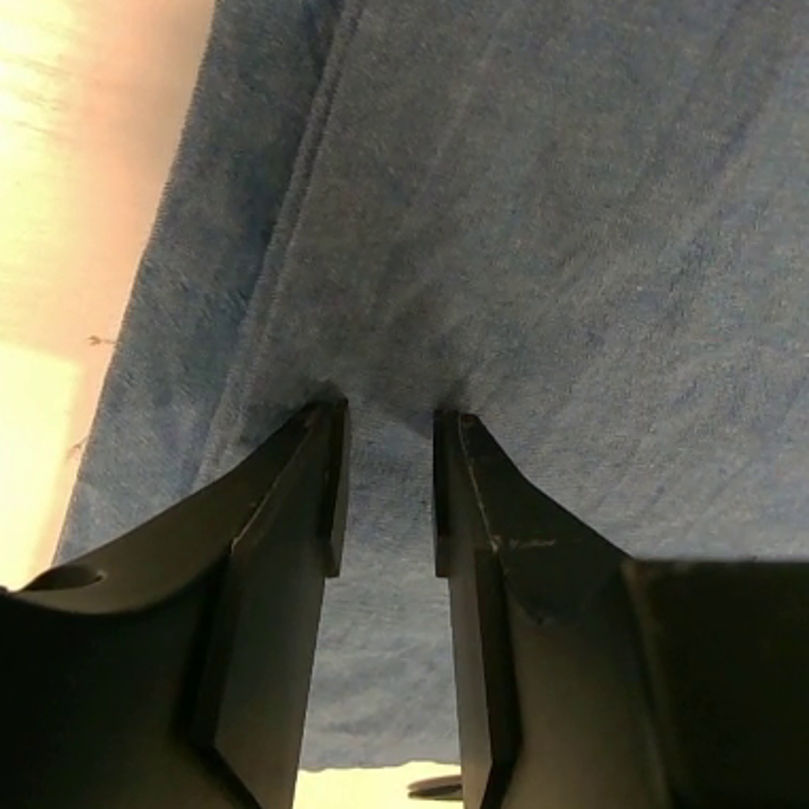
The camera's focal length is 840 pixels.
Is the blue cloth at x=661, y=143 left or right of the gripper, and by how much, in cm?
4.1 centimetres to the right.
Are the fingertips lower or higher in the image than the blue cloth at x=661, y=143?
Lower.
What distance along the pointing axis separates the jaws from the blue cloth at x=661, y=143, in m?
0.016 metres.
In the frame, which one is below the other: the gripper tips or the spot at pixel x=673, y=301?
The gripper tips.
